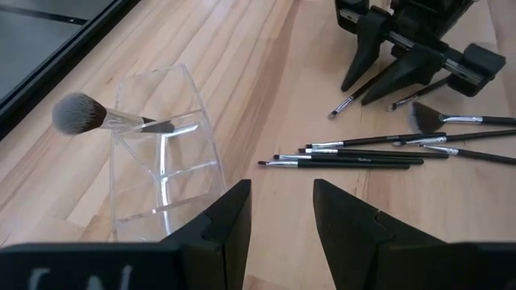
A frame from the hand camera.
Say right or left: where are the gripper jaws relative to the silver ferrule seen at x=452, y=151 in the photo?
left
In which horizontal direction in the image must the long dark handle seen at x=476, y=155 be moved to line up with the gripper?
left
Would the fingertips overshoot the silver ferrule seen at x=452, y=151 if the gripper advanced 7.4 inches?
yes
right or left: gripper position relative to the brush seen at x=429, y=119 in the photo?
left
